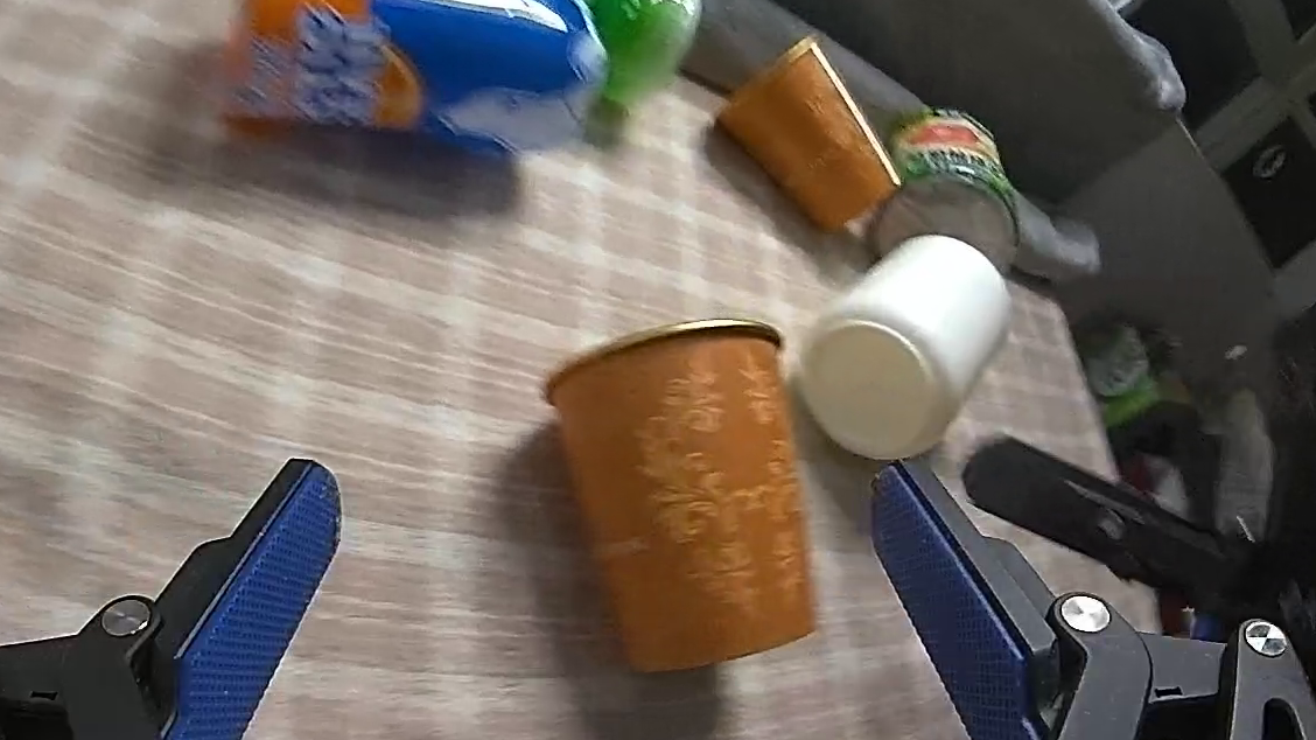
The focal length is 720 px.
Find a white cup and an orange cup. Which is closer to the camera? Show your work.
White cup: at (896, 357), depth ~ 24.7 cm
Orange cup: at (676, 420), depth ~ 16.9 cm
Compare the depths: 16.9 < 24.7
Answer: orange cup
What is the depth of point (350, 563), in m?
0.162
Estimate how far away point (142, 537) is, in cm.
13.4
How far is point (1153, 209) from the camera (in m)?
0.553
